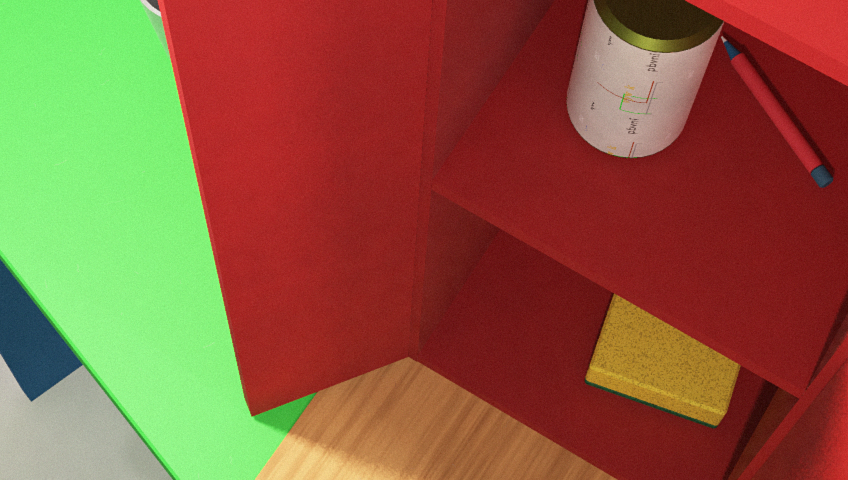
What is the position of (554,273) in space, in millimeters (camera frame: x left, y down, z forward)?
(-91, 23, 1176)

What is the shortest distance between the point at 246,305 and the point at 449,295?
0.717 feet

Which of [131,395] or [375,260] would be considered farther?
[131,395]

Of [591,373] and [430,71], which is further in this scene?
[591,373]

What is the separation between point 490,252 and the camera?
118.1 centimetres

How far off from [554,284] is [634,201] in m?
0.29

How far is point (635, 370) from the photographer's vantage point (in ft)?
3.65

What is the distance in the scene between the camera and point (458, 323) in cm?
115.9

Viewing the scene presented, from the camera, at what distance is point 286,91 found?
0.75 m

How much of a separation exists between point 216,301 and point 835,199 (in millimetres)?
464

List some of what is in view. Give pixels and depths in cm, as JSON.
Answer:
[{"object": "can", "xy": [638, 73], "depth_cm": 81.2}]

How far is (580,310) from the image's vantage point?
1166 mm

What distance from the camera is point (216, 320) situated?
46.01 inches

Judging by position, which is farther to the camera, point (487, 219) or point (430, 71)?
point (487, 219)

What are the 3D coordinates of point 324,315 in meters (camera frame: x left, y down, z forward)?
(0.060, 0.046, 1.020)

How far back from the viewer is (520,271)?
1.18 meters

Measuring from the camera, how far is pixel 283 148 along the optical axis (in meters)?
0.80

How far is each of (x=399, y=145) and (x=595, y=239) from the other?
0.12m
